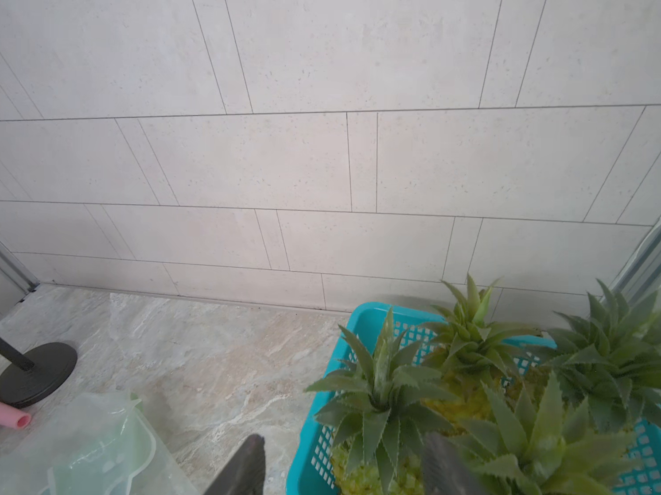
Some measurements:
gripper-frame in-plane fingertip move to the teal basket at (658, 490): right 301 mm, down 208 mm
the pineapple at (377, 416) left/right from fingers: right 24 mm
the teal basket approach depth from the fingertips: 110 mm
